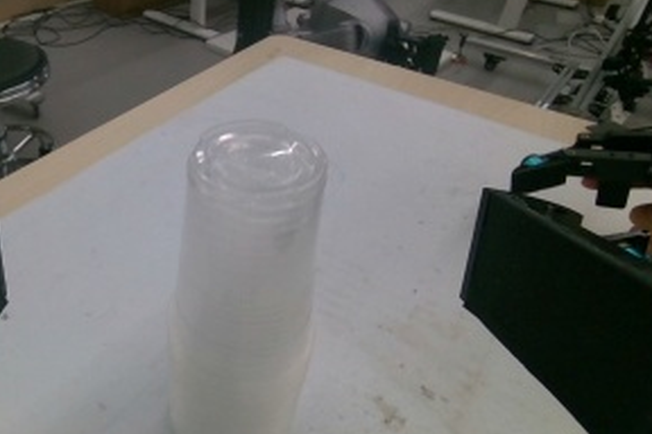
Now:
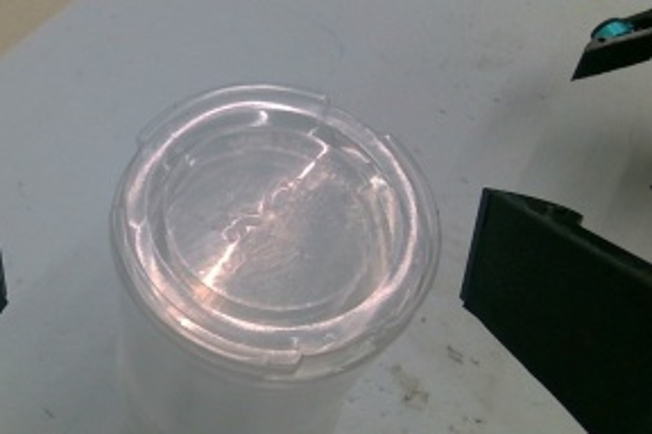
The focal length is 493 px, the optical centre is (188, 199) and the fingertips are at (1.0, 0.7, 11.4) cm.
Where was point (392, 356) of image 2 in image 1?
[376, 389]
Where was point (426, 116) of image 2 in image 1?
[408, 225]
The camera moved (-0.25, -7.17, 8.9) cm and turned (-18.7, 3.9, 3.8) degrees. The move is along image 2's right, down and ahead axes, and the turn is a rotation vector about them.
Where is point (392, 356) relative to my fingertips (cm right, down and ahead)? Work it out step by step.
Same point in image 1: (376, 389)
Lens distortion: small
Without the rotation = (376, 389) rotated by (18.7, -3.9, -3.8) degrees = (334, 207)
Shift in y = 207 - 356 = -149 px
Pixels from centre = 207 - 199 = 8 px
Depth = (focal length * move down - pixels from centre * move ahead) / shift = (493 * (-7.17) - 8 * 8.9) / (-149) = (-3534.81 - 71.2) / (-149) = -3606.01 / (-149) = 24.2 cm
Right of the camera = (x - centre x) * depth / focal length = (392 - 188) * 24.2 / 493 = 10.0 cm
Down from the camera = (y - centre y) * depth / focal length = (356 - 199) * 24.2 / 493 = 7.7 cm
Offset = (right, down, depth) - fingertips = (10.0, 7.7, 24.2) - (1.0, 0.7, 11.4) = (9.0, 7.0, 12.8) cm
Between the fingers? no
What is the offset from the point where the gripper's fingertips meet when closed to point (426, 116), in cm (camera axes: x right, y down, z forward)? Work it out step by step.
Same point in image 1: (408, 225)
Lens distortion: small
Without the rotation = (408, 225) rotated by (18.7, -3.9, -3.8) degrees = (373, 48)
Shift in y = 48 - 116 = -68 px
Pixels from centre = 48 - 199 = -151 px
Depth = (focal length * move down - pixels from centre * move ahead) / shift = (493 * (-7.17) - (-151) * 8.9) / (-68) = (-3534.81 - (-1343.9)) / (-68) = -2190.91 / (-68) = 32.2 cm
Right of the camera: about 15.7 cm
Down from the camera: about -5.4 cm
Offset = (right, down, depth) - fingertips = (15.7, -5.4, 32.2) - (1.0, 0.7, 11.4) = (14.7, -6.1, 20.8) cm
Between the fingers? no
